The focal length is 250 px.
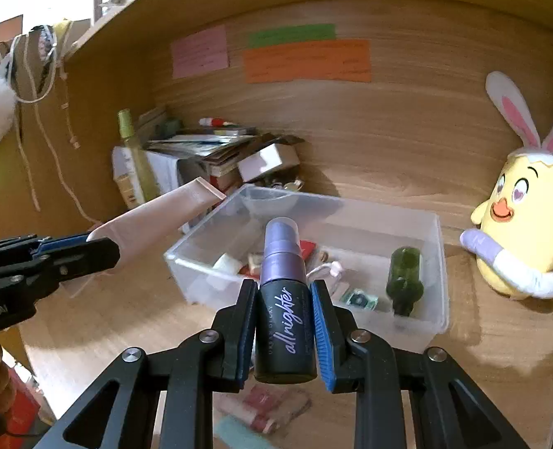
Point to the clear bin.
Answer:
(440, 265)

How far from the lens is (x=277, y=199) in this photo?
0.34 metres

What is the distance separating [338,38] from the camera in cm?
28.0

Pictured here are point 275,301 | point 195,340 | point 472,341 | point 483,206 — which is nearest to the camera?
point 195,340

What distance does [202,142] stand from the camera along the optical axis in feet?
1.19

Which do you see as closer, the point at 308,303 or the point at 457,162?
the point at 308,303

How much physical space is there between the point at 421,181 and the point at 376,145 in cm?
8.9

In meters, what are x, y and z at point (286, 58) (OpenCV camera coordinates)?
(0.014, -0.254, 0.332)

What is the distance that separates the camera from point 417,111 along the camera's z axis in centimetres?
28.7

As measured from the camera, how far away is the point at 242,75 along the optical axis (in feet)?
1.25

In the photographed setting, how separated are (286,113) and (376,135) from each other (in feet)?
0.48

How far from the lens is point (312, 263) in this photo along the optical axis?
0.32 m

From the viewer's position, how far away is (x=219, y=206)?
0.31 metres

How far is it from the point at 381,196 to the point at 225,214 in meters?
0.24

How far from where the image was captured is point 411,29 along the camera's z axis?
0.740ft

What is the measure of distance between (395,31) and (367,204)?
24.3 centimetres

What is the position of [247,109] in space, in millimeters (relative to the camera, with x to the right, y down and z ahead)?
(-51, -201, 412)

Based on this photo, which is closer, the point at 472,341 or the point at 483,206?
the point at 472,341
